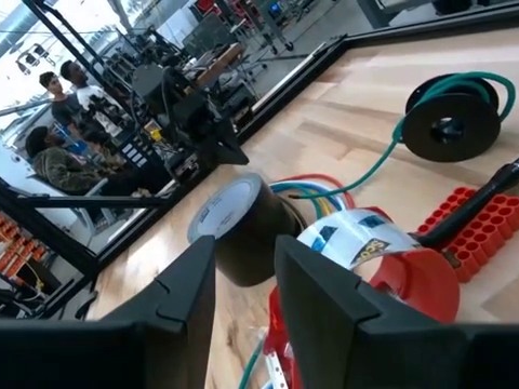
(1) Which is in closer range of the fingertips, the small black spool near (451, 124) or the white roll near (353, 236)?
Solution: The white roll
